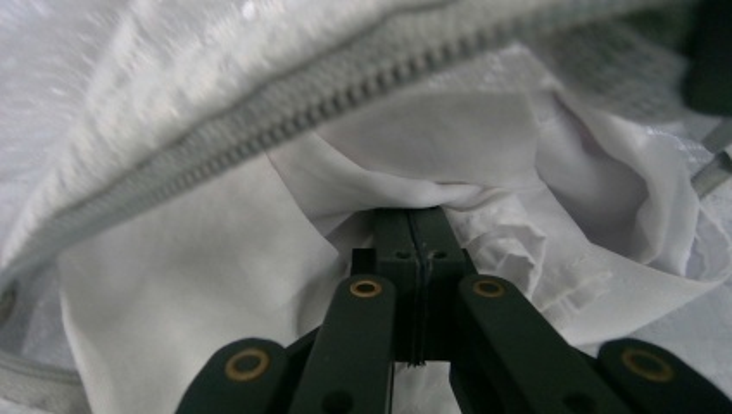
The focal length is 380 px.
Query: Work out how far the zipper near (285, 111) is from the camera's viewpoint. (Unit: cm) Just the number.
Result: 8.2
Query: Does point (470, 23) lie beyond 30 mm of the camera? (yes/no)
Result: Yes.
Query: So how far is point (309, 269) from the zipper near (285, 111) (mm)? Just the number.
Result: 46
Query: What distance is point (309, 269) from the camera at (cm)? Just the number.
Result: 10.6
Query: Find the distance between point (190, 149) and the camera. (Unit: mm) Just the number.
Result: 90
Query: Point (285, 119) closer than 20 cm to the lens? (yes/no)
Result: Yes.
